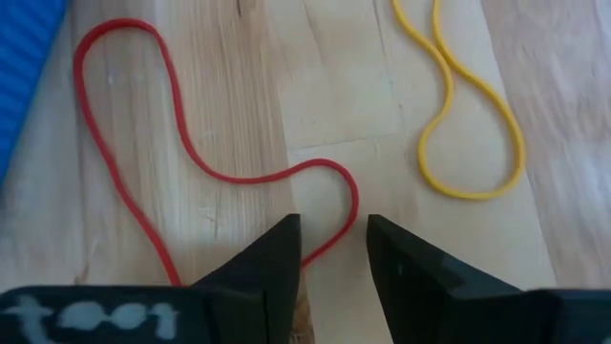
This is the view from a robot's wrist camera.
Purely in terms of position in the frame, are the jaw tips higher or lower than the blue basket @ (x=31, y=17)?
lower
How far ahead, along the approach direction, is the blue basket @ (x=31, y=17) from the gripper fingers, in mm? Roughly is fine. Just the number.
20
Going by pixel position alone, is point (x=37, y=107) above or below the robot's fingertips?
above
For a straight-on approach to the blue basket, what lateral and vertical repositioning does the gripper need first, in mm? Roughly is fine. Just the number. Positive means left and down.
(+105, -70)
